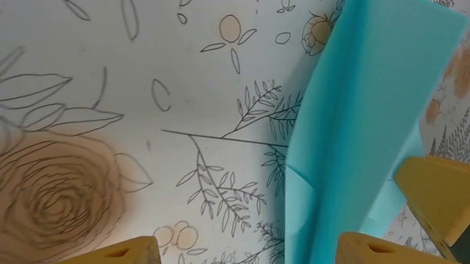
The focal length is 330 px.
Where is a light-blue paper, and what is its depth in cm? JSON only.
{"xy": [392, 44], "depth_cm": 13.6}
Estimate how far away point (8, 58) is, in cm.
7.8
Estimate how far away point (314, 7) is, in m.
0.138
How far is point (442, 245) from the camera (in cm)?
15.4
